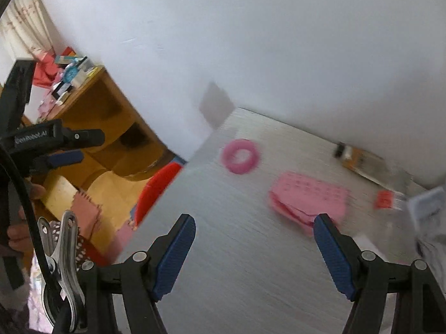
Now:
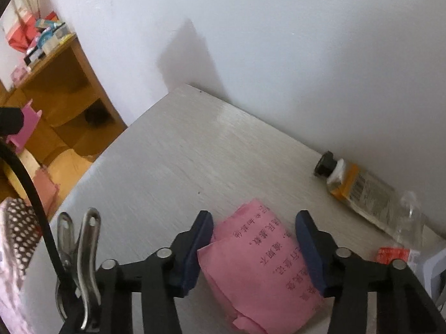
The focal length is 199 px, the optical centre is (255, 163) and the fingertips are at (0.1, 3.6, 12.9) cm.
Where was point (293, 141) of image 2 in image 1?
[313, 136]
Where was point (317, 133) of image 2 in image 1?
[329, 130]
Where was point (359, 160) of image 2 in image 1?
[359, 145]
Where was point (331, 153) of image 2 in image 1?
[341, 142]
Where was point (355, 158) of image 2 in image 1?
[356, 143]
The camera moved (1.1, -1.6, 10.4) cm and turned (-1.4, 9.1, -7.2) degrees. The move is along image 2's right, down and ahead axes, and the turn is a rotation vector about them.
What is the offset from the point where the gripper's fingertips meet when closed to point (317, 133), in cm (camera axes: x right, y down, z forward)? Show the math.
Same point in image 1: (329, 130)
Lens distortion: too large to triangulate
Depth by eye ≈ 14.9 cm
Right of the camera ≈ 4.8 cm
Down from the camera ≈ -2.4 cm
From the fingertips = (right, down, depth) − fingertips = (4.8, -2.4, 14.9) − (0.1, 3.6, 12.9) = (4.7, -6.0, 2.0) cm
Is that point where the fingertips would close? no
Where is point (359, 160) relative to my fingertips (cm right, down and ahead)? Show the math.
Same point in image 1: (359, 145)
Lens distortion: too large to triangulate
Depth by eye ≈ 13.9 cm
Right of the camera ≈ 8.1 cm
Down from the camera ≈ -0.2 cm
From the fingertips = (right, down, depth) − fingertips = (8.1, -0.2, 13.9) − (0.1, 3.6, 12.9) = (8.0, -3.8, 1.0) cm
Is that point where the fingertips would close? no
